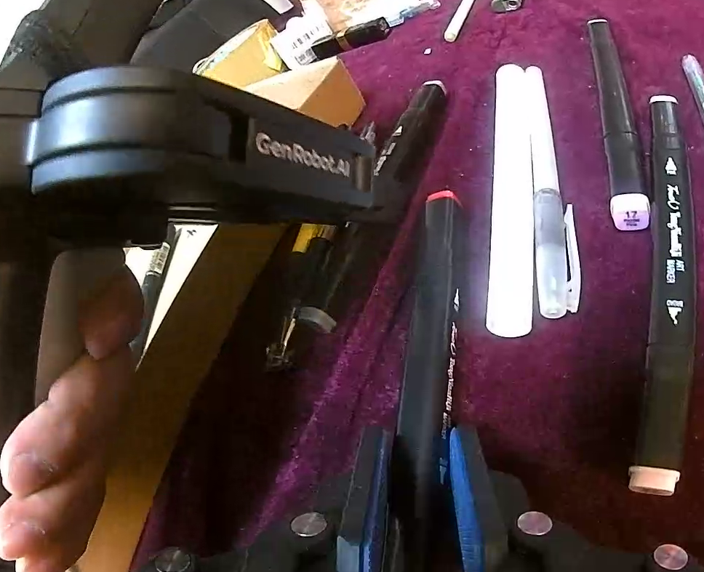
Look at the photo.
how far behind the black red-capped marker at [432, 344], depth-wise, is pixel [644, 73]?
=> 3.0cm.
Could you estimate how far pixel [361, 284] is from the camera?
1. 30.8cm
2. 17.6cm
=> 2
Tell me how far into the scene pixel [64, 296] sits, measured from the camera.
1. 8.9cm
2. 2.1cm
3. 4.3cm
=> 1
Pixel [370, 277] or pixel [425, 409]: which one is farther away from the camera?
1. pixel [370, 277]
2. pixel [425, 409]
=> 1
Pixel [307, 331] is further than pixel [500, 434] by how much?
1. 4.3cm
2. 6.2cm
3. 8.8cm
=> 2
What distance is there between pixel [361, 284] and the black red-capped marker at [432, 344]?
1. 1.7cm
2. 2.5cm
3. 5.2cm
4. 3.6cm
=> 3
